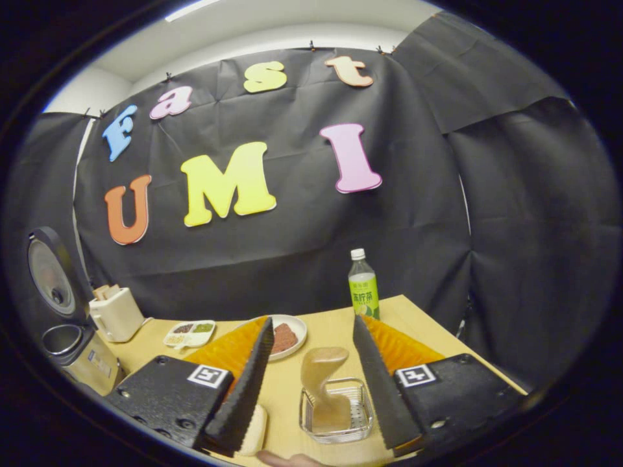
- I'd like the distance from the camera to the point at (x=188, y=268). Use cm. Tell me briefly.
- Looks like 67.1 cm.
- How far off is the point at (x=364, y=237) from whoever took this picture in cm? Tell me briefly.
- Roughly 71.0 cm from the viewpoint.
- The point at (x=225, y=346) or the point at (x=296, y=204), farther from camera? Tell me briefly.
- The point at (x=296, y=204).
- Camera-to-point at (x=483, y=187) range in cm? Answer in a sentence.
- The point at (x=483, y=187) sits about 56.9 cm away.
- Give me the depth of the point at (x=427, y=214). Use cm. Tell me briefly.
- 70.1 cm from the camera.
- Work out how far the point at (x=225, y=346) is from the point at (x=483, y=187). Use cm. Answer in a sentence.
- The distance is about 90.0 cm.
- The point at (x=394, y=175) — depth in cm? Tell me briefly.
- Roughly 70.3 cm.
